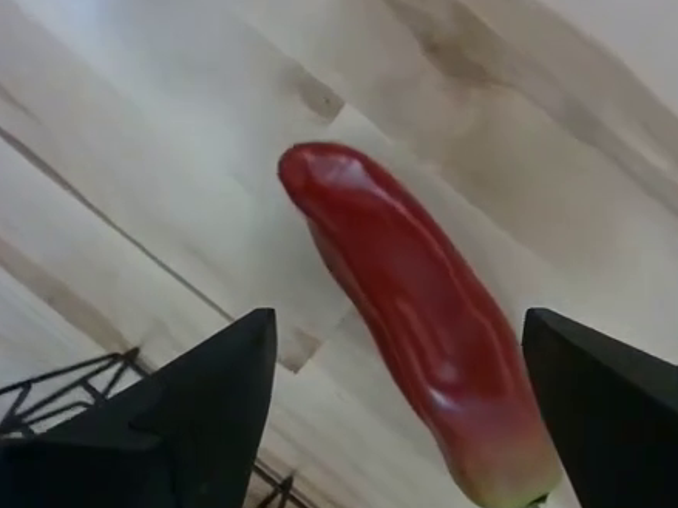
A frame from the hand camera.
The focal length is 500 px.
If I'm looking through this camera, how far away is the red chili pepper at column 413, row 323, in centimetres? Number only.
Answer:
13.6
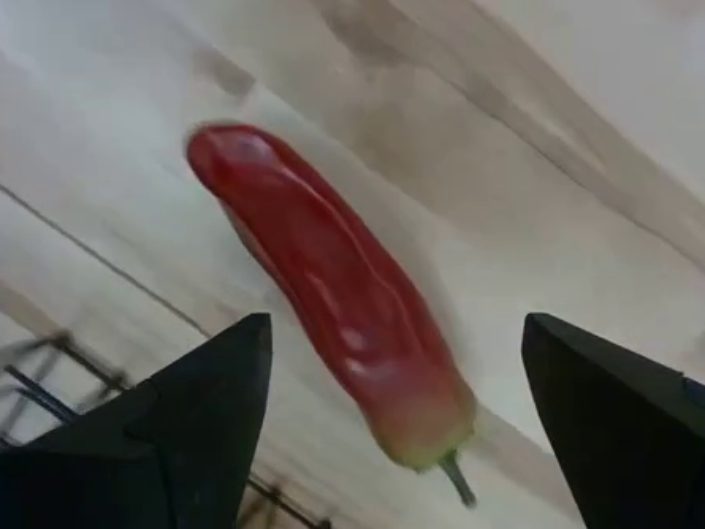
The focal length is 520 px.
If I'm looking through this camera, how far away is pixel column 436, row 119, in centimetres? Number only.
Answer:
16.2
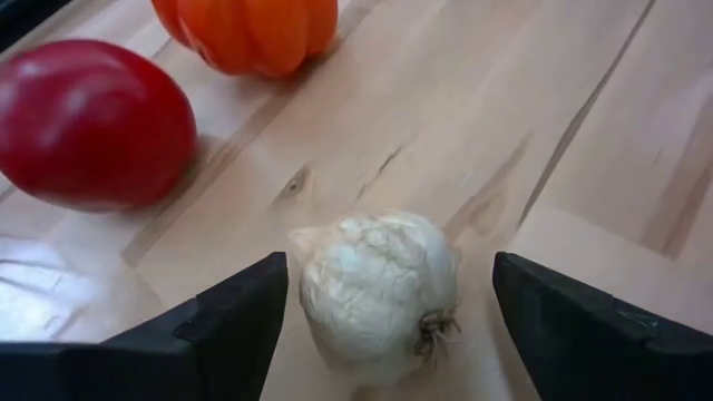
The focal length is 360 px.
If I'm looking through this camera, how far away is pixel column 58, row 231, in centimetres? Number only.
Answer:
16.5
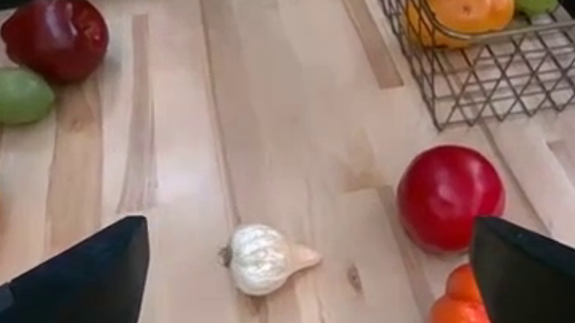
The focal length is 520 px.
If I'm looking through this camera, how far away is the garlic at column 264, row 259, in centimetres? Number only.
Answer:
32.5
